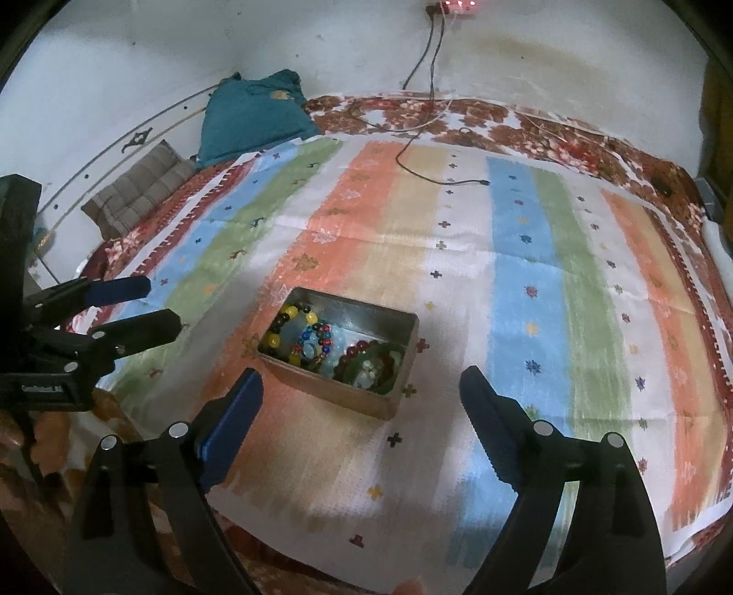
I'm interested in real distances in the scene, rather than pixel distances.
the spot at pixel (383,164) → the spot at pixel (490,340) length: 46.2 centimeters
the spot at pixel (516,374) → the spot at pixel (478,248) length: 20.2 centimeters
the spot at pixel (312,341) → the spot at pixel (370,485) length: 17.3 centimeters
more distant: the spot at pixel (312,341) or the spot at pixel (383,164): the spot at pixel (383,164)
the spot at pixel (370,485) depth: 21.8 centimeters
